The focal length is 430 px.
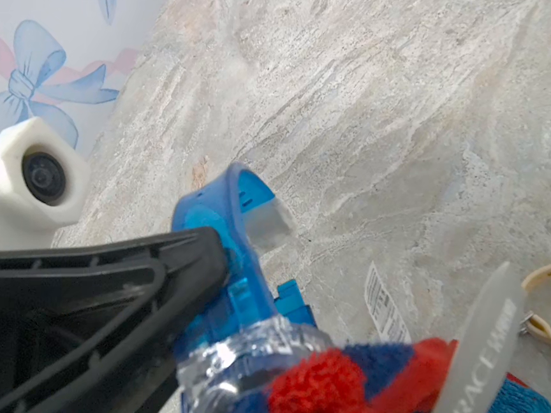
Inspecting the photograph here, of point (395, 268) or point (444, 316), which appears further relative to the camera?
point (395, 268)

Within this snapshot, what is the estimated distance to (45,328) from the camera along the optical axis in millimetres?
114

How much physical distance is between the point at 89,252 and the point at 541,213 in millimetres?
255

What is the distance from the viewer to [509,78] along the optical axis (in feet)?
0.986

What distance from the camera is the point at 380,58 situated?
0.365m

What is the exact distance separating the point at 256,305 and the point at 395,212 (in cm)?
23.5

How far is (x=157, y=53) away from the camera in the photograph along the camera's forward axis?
0.546 metres

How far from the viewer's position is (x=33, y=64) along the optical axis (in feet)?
1.782

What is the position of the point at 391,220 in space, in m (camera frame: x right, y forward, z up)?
(0.081, 0.302, -0.010)

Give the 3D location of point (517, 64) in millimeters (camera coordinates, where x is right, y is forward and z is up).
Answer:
(166, 302, 90)

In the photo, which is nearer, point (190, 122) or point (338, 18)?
point (338, 18)

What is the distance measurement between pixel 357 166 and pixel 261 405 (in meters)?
0.274

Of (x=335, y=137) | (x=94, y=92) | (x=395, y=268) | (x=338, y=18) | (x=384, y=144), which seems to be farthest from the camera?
(x=94, y=92)

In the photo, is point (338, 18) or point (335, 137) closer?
point (335, 137)

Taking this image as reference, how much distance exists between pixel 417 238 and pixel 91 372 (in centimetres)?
24.5

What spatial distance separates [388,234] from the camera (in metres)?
0.298

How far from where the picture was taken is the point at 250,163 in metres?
0.392

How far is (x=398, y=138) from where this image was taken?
326 mm

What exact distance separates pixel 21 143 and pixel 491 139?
270mm

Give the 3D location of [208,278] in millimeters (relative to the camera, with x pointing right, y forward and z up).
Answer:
(-14, 87, -14)

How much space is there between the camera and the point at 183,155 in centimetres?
44.5

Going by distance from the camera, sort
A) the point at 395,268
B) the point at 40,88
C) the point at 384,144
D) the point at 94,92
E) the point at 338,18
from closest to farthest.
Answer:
the point at 395,268 → the point at 384,144 → the point at 338,18 → the point at 40,88 → the point at 94,92

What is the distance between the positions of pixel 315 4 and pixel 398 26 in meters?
0.100
